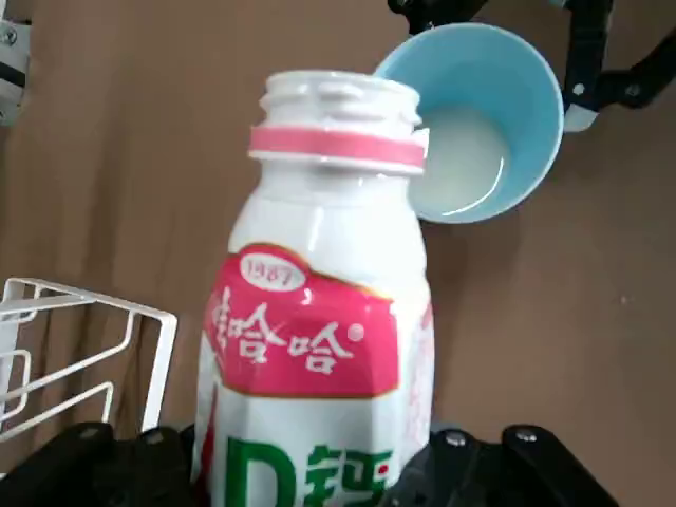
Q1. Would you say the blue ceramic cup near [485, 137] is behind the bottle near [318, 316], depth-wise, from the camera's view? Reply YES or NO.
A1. YES.

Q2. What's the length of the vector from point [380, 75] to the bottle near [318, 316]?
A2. About 122 mm.

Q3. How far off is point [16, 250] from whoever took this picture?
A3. About 303 mm.

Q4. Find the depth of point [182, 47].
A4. About 275 mm.

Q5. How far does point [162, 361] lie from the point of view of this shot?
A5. About 269 mm.

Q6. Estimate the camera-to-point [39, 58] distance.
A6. About 300 mm.

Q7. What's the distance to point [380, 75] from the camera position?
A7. About 163 mm.

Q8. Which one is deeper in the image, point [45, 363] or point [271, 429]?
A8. Point [45, 363].

